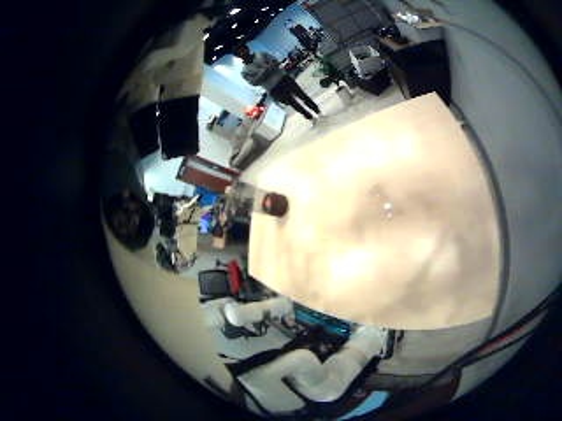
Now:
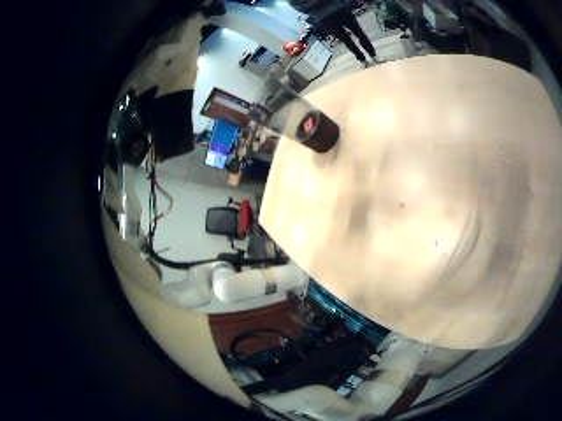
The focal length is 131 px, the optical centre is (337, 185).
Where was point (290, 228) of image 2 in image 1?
[272, 271]
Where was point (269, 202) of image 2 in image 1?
[254, 258]
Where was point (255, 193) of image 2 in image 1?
[240, 254]
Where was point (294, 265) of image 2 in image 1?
[280, 298]
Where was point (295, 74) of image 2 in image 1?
[258, 136]
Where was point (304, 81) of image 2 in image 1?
[266, 141]
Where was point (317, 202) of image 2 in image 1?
[284, 249]
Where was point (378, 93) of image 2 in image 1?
[306, 173]
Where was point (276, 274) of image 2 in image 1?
[269, 305]
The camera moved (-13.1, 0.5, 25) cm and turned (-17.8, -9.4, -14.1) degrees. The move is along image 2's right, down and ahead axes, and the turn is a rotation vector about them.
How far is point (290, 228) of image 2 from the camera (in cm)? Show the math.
Match in image 1: (272, 271)
Lens distortion: too large to triangulate
Depth ≈ 45.5 cm
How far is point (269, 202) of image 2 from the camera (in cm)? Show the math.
Match in image 1: (254, 258)
Lens distortion: too large to triangulate
Depth ≈ 61.1 cm
